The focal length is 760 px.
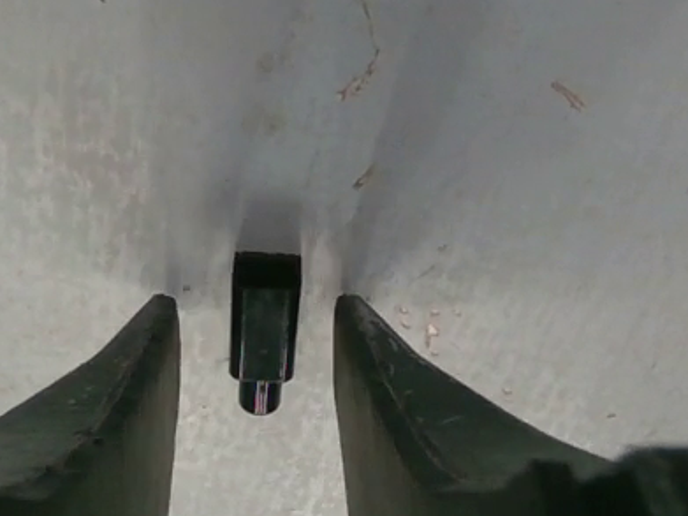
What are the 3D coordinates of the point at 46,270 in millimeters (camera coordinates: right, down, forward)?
(-60, 3, 147)

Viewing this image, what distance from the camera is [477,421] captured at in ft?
0.288

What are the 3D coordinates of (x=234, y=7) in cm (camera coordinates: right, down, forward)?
(-1.8, -4.1, 12.0)

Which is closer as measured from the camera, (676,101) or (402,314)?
(676,101)

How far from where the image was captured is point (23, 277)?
0.484 ft

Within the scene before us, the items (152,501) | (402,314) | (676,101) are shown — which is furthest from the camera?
(402,314)

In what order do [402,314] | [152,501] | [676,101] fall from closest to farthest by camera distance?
[152,501] → [676,101] → [402,314]

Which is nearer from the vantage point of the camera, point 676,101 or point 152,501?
point 152,501

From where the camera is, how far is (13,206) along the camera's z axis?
138 millimetres

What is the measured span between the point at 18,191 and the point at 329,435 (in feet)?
0.286

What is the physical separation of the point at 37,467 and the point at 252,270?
7.9cm

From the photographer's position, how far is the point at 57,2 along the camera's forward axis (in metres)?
0.117

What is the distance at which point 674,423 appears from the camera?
0.177 meters

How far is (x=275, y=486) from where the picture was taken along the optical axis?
7.26 inches

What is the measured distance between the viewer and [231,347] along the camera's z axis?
150mm

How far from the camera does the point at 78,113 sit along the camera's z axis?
12.9 cm

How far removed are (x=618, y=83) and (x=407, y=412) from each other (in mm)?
74

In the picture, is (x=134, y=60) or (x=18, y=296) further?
(x=18, y=296)

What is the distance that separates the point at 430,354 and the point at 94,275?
0.071m

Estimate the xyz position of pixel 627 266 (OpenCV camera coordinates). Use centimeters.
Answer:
(5.4, 0.1, 15.3)

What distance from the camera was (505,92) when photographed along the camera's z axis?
0.430 feet

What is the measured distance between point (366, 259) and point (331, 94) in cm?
3.5
